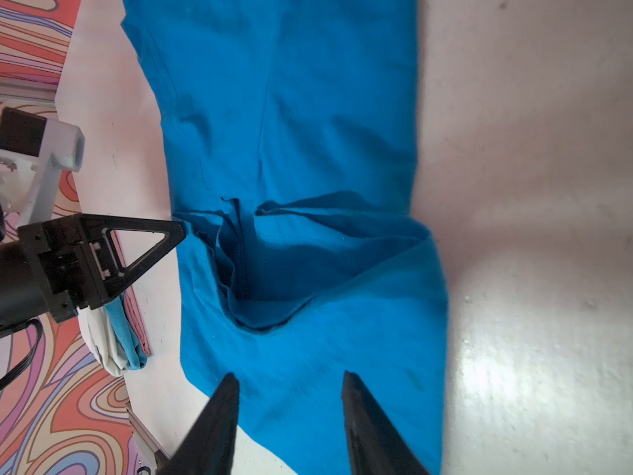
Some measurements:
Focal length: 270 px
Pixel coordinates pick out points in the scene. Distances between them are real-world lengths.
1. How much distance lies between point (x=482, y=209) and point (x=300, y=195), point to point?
They're about 8 centimetres apart.
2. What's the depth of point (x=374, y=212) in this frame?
Looks like 13 centimetres.
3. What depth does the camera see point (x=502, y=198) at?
It's roughly 11 centimetres from the lens.
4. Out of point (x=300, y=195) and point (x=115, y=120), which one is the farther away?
I think point (x=115, y=120).
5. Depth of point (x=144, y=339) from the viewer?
Point (x=144, y=339) sits about 42 centimetres away.
